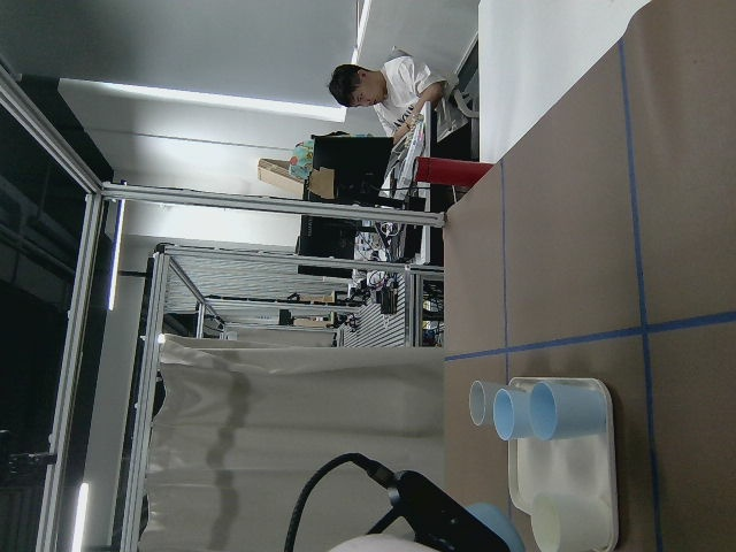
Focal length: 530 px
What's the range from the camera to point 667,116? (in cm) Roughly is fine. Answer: Estimated at 62cm.
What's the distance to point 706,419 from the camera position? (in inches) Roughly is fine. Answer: That's 21in.
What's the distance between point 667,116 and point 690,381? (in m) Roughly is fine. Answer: It's about 0.30m.
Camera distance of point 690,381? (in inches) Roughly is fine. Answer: 22in or so.
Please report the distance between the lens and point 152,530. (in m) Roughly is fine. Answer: 1.75m from the camera.
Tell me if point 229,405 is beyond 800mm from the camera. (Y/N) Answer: Y.
